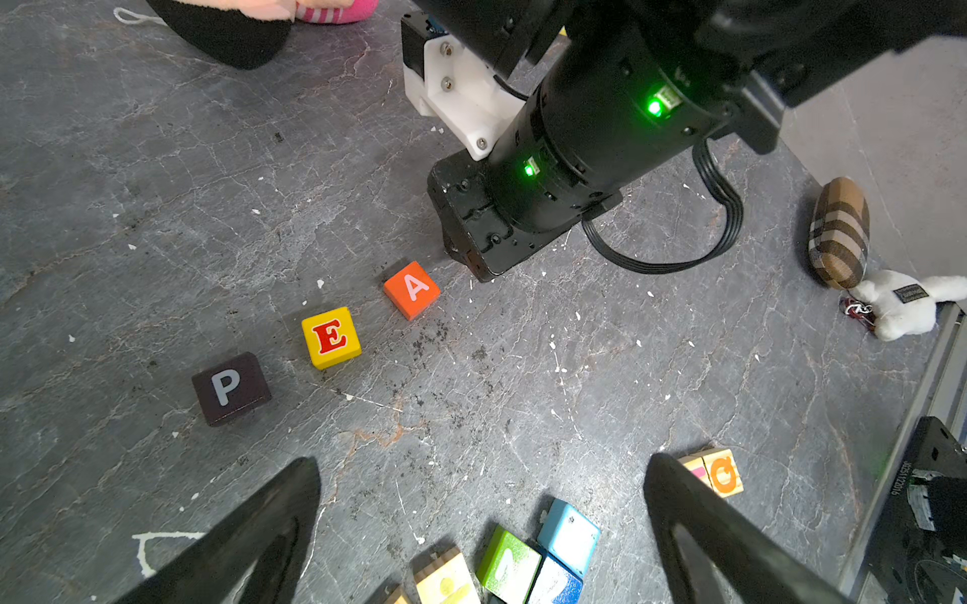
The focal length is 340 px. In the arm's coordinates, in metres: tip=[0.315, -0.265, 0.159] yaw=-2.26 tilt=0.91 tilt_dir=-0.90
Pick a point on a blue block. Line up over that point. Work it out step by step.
Blue block: at (569, 535)
Spot straight below the gripper: (425, 460)
Offset right in the picture ≈ 0.092 m
Offset up in the picture ≈ -0.041 m
Picture right, in the arm's axes = (cos(yaw), sin(yaw)) = (cos(-2.26), sin(-2.26)) = (-0.636, -0.772)
Picture up, in the arm's axes = (-sin(yaw), cos(yaw)) = (0.772, -0.636)
Move = offset right × picture right + offset up × picture up = 0.092 × (-0.636, -0.772) + (-0.041) × (0.772, -0.636) = (-0.090, -0.045) m
New position = tip + move = (0.315, -0.265) + (-0.090, -0.045) = (0.225, -0.310) m
Distance to move = √((-0.090)² + (-0.045)²) = 0.101 m
Lined up before the move (within 0.02 m)? 0.101 ≥ 0.02, so no
